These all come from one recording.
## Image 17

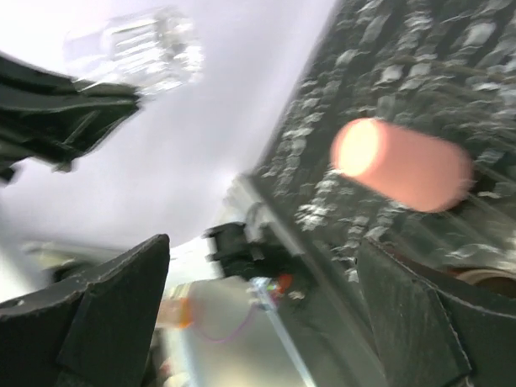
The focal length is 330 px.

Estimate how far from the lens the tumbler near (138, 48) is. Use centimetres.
roughly 27.4 cm

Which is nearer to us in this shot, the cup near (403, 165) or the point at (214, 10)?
the cup near (403, 165)

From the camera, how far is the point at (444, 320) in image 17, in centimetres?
roughly 7.3 cm

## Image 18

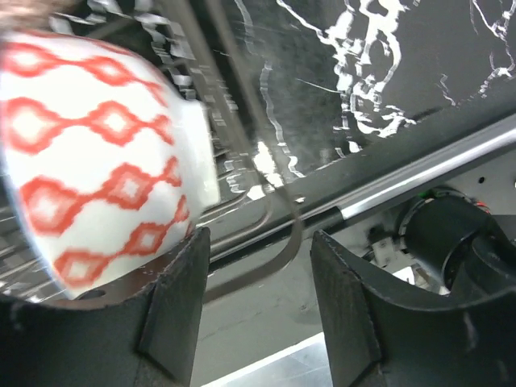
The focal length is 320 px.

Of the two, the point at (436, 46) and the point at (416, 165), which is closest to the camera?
the point at (436, 46)

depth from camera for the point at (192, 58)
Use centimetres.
roughly 20.4 cm

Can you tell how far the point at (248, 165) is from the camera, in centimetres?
roughly 23.8 cm

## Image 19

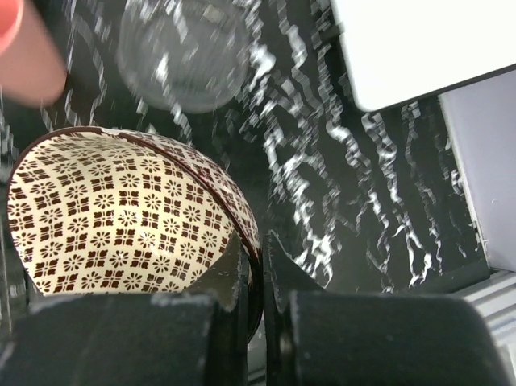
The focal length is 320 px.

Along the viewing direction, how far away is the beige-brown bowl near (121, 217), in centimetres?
roughly 17.2 cm

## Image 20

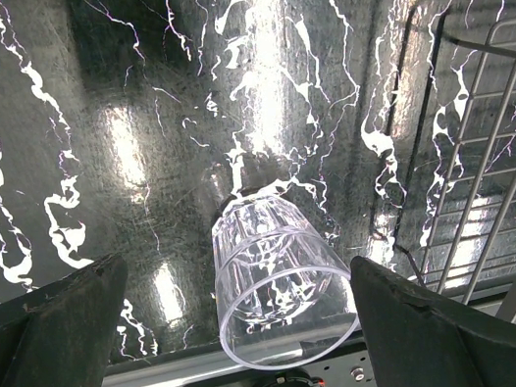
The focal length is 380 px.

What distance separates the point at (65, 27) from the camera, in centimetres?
roughly 18.8 cm

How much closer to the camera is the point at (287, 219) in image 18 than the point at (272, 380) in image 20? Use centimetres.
10.2 cm

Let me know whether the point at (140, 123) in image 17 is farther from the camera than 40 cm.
yes

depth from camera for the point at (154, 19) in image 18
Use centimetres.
roughly 19.2 cm

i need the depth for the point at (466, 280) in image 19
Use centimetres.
roughly 47.8 cm

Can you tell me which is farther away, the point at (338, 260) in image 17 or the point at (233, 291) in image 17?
the point at (233, 291) in image 17

